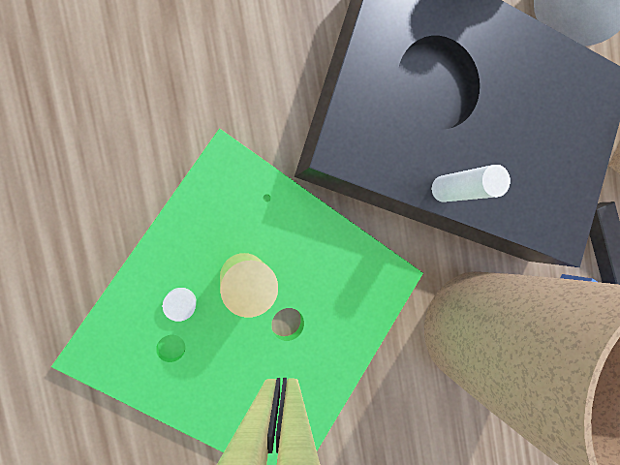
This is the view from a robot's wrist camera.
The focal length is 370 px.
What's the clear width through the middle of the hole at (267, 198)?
about 0.5cm
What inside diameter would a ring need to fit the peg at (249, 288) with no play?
about 2.7cm
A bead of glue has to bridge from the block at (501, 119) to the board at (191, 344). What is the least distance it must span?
about 0.4cm
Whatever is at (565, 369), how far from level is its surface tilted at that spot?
about 89°
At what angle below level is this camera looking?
about 76°
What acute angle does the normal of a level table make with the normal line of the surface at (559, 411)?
about 89°
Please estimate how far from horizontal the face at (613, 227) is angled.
about 0°
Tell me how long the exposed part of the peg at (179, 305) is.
about 0.7cm
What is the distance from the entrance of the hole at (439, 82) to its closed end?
about 0.9cm
